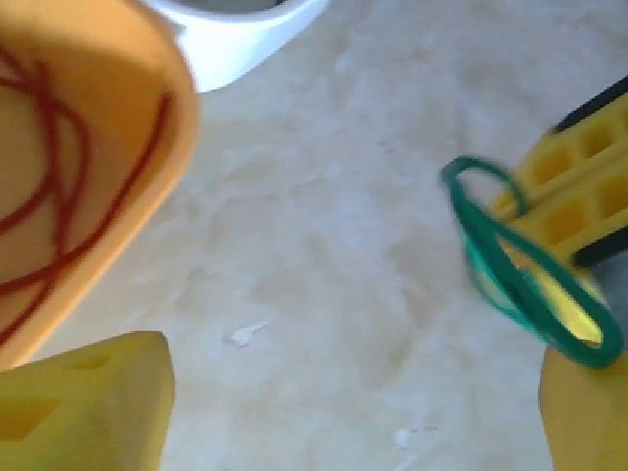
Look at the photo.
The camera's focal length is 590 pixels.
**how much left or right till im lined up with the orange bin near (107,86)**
For the orange bin near (107,86): 9.0 centimetres to the left.

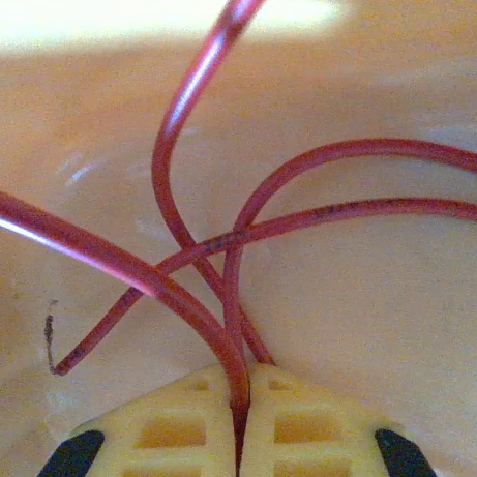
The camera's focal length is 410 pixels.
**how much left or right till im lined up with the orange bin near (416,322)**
For the orange bin near (416,322): 3.9 centimetres to the right.

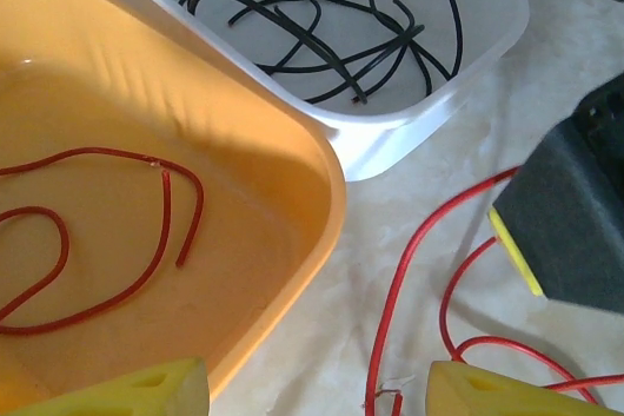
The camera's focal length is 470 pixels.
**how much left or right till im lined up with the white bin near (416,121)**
For the white bin near (416,121): 4.3 centimetres to the right.

